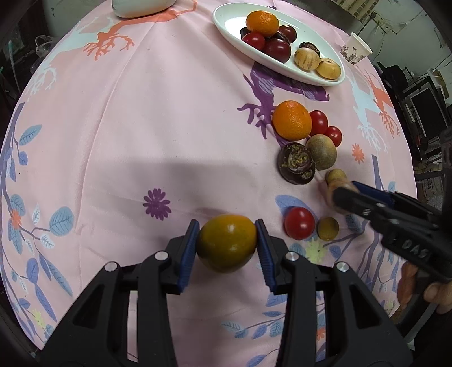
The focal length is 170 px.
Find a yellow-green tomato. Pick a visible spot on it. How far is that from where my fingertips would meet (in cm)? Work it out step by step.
Where the fingertips would meet: at (225, 224), depth ~ 13.1 cm
Yellow-green tomato: at (226, 243), depth ~ 9.5 cm
Forward = object depth - fingertip depth = 9.5 - 13.1 = -3.6 cm
Right of the fingertips ~ 0.0 cm
Down from the fingertips ~ 0.2 cm
Straight-line distance = sqrt(forward**2 + right**2 + down**2) = sqrt((-3.6)**2 + 0.0**2 + 0.2**2) = 3.6 cm
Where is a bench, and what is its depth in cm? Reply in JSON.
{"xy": [141, 127], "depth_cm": 15.1}
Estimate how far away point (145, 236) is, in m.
0.133
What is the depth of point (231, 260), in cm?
9.5
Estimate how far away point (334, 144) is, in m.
0.184
